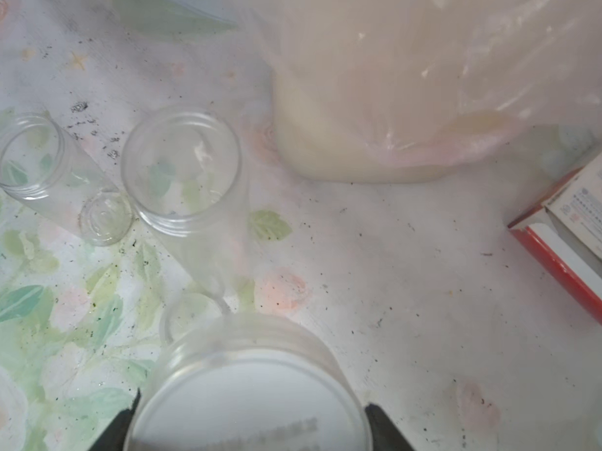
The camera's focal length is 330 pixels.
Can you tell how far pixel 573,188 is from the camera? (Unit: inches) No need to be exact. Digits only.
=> 12
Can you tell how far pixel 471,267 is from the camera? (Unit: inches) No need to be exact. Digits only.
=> 13
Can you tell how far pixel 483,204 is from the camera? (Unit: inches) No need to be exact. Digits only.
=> 14
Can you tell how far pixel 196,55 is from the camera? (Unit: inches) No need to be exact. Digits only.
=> 14
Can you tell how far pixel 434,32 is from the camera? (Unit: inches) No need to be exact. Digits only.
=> 5
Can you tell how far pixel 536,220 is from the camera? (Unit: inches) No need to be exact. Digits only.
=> 12
